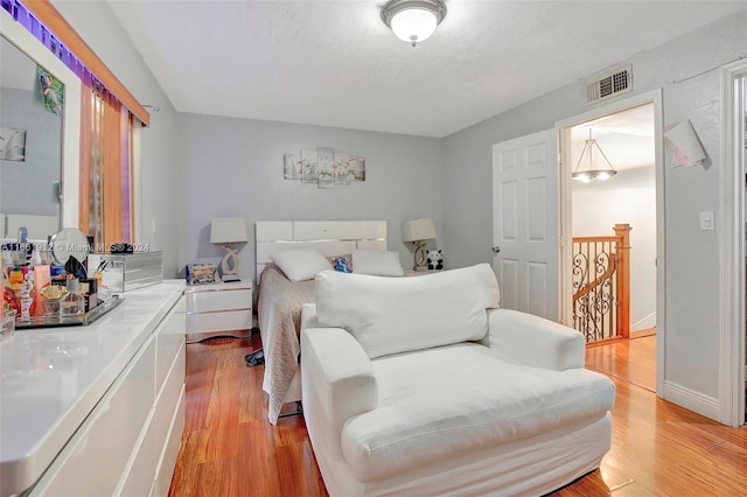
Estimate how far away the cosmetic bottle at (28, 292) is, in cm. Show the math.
Edges: (28, 269), (27, 321)
Actual size ~ 15.6 cm
Size in pixels = sqrt((28 - 27)**2 + (321 - 269)**2) = 52 px
Focal length ~ 360 px
Depth = focal length * actual size / size in pixels = 360 * 15.6 / 52 = 108.0 cm
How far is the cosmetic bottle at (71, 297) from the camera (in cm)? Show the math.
Edges: (71, 276), (71, 316)
Actual size ~ 12.5 cm
Size in pixels = 316 - 276 = 40 px
Depth = focal length * actual size / size in pixels = 360 * 12.5 / 40 = 112.5 cm
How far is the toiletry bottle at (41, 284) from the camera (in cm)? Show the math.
Edges: (42, 264), (42, 315)
Actual size ~ 16.5 cm
Size in pixels = 315 - 264 = 51 px
Depth = focal length * actual size / size in pixels = 360 * 16.5 / 51 = 116.5 cm
